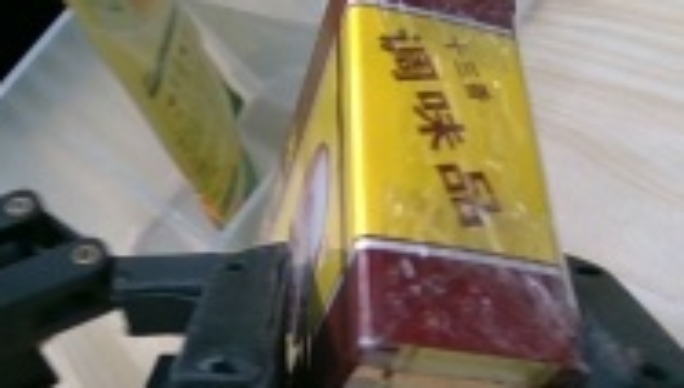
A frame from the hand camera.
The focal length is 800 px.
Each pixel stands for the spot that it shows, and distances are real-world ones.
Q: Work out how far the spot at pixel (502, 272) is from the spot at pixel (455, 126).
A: 0.7 inches.
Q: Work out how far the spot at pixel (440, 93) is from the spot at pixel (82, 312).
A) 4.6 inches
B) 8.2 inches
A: A
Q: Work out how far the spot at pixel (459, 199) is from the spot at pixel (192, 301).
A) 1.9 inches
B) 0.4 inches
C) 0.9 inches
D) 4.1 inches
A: D
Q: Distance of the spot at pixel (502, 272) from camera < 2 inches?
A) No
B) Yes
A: A
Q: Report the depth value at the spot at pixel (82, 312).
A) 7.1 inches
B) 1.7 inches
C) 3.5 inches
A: A
